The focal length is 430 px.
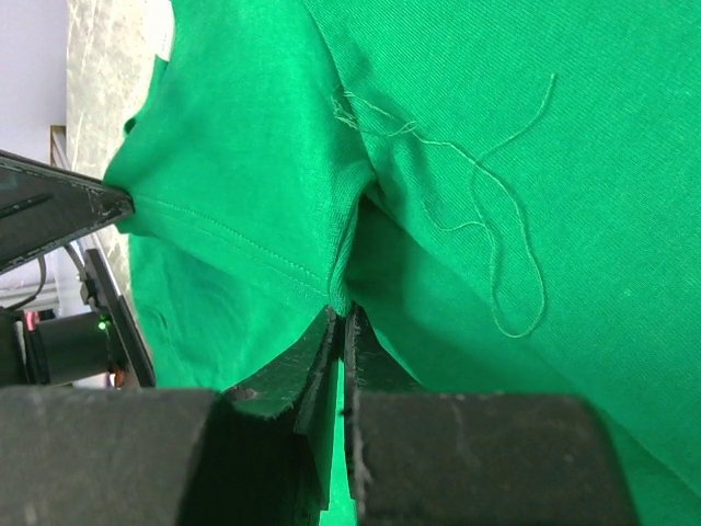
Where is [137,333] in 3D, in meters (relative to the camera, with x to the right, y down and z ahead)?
(-0.208, 0.068, 0.400)

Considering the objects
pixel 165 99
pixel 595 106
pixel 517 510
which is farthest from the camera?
pixel 165 99

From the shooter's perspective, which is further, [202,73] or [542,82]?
[202,73]

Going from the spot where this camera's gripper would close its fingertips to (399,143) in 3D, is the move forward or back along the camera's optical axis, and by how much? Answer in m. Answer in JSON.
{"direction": "back", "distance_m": 0.022}

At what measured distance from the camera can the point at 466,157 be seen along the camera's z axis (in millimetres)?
116

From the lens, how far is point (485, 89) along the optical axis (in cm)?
11.0

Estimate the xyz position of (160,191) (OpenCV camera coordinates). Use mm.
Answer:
(-98, -34, 211)

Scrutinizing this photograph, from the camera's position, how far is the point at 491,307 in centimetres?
11.7

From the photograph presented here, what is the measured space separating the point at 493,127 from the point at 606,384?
0.067m

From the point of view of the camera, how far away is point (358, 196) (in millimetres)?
130

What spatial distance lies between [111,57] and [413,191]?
0.330 metres

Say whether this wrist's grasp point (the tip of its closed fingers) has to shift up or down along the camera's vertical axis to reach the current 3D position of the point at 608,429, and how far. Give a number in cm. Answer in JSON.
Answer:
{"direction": "down", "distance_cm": 2.1}

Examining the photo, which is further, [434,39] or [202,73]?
[202,73]

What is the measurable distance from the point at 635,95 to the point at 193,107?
173 mm

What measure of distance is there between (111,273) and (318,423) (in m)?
0.466

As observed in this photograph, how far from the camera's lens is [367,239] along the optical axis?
0.146 m

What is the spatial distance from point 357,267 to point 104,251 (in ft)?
1.306

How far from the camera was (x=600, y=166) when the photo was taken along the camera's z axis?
0.306ft

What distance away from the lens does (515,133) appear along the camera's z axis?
10.6 centimetres

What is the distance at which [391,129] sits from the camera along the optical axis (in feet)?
0.423

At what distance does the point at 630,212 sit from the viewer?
0.090m

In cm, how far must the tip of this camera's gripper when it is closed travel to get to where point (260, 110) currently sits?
8.7

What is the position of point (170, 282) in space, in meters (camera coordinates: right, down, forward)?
(-0.133, 0.015, 0.301)

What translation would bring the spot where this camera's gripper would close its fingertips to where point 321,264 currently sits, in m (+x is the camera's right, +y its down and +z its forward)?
(-0.009, -0.017, 0.014)

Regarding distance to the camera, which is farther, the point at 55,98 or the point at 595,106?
the point at 55,98

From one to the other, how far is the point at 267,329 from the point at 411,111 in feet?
0.420

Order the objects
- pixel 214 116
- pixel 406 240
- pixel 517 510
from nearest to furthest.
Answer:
pixel 517 510
pixel 406 240
pixel 214 116
